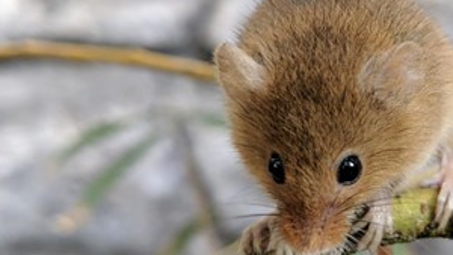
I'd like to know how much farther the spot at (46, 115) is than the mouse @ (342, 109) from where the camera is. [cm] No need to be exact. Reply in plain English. The spot at (46, 115) is farther by 9 cm.
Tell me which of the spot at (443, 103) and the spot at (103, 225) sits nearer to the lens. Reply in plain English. The spot at (443, 103) is the nearer one.
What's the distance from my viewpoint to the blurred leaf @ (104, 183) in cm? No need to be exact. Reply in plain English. Maybe 23 cm.
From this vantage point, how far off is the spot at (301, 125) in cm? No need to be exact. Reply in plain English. 16 cm, roughly.
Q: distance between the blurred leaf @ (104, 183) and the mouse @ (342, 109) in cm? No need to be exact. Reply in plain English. Roughly 7 cm.
